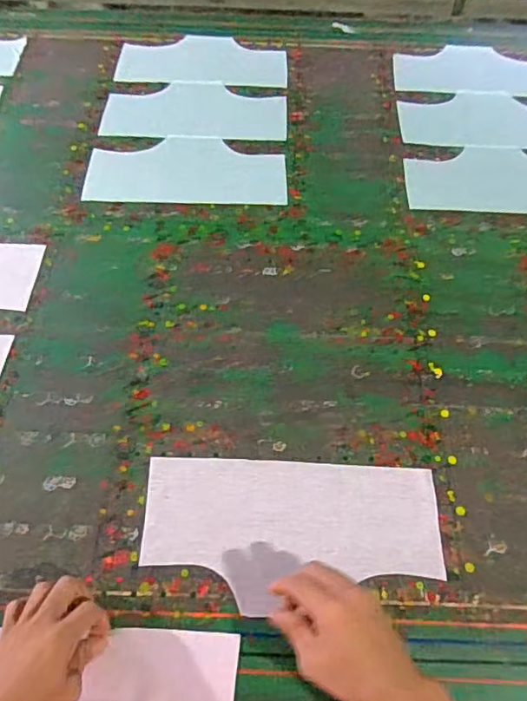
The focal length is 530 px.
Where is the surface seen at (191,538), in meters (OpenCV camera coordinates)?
(-0.074, 0.194, 0.546)

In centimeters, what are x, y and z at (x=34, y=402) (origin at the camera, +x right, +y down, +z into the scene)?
(-26.7, 6.1, 61.7)

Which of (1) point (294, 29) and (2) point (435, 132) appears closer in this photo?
(2) point (435, 132)

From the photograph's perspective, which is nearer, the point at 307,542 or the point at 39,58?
the point at 307,542

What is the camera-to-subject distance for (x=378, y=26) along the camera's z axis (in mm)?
1065

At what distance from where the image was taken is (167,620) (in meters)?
0.503

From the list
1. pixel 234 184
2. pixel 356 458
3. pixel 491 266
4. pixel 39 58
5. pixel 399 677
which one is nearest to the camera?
pixel 399 677

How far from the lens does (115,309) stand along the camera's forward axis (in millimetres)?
691

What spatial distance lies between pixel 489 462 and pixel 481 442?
0.081 feet

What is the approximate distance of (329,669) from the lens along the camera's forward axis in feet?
1.375

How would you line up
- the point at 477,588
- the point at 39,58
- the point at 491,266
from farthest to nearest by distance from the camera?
the point at 39,58 → the point at 491,266 → the point at 477,588

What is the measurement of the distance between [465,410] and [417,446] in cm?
7.8

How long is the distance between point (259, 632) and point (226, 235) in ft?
1.674

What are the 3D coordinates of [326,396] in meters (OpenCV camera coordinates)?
(0.075, 0.056, 0.633)

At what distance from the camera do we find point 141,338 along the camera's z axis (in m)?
0.667

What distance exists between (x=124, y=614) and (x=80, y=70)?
91.8cm

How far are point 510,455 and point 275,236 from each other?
0.420 m

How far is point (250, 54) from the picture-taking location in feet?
3.294

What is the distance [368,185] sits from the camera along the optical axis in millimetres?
820

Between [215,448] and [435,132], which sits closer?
[215,448]

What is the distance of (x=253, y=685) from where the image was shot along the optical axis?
48.0cm

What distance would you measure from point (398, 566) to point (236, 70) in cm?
88.1

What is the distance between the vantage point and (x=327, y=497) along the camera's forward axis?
568 mm
